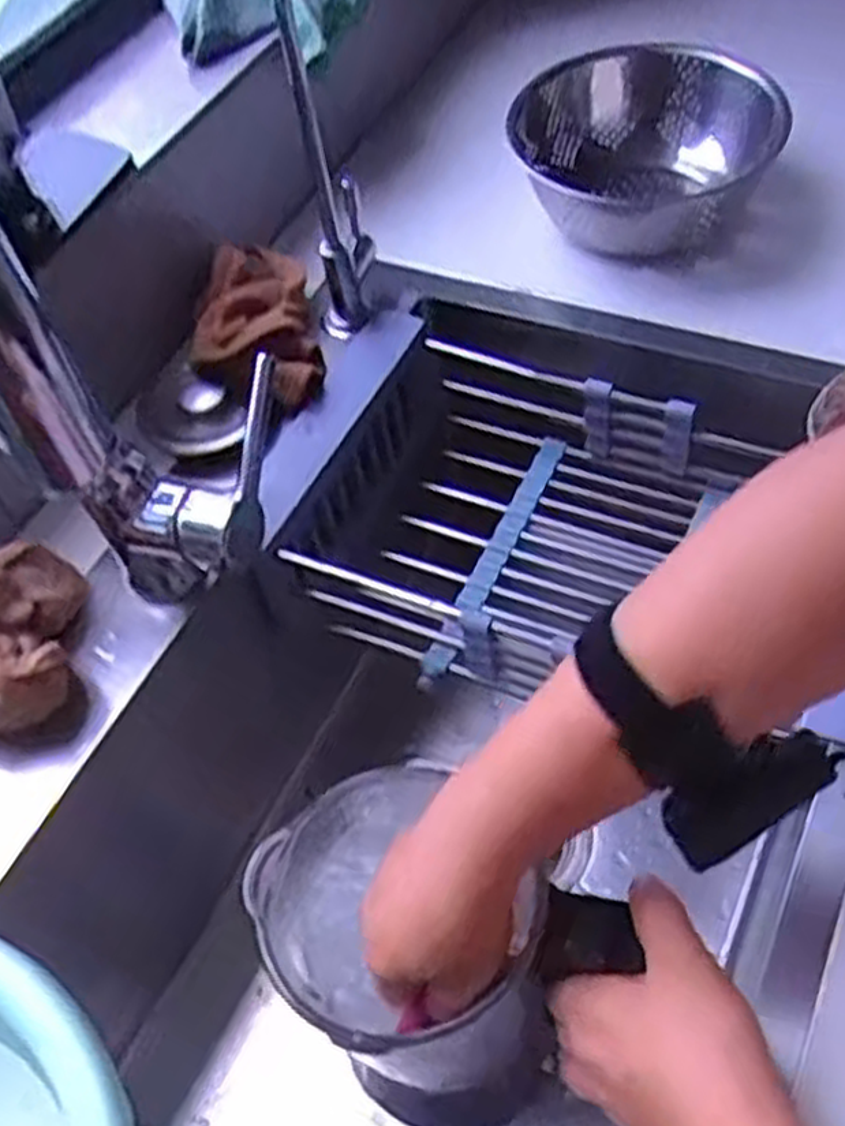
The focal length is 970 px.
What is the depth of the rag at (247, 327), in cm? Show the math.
Edges: (286, 255), (286, 417)
Physical size ≈ 10.7 cm
Size in pixels = 417 − 255 = 162 px
Depth = focal length × physical size ÷ size in pixels = 970 × 10.7 ÷ 162 = 64.1 cm
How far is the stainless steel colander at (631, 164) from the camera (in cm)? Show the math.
Edges: (506, 129), (792, 129)
Physical size ≈ 20.3 cm
Size in pixels = 792 − 506 = 286 px
Depth = focal length × physical size ÷ size in pixels = 970 × 20.3 ÷ 286 = 68.8 cm
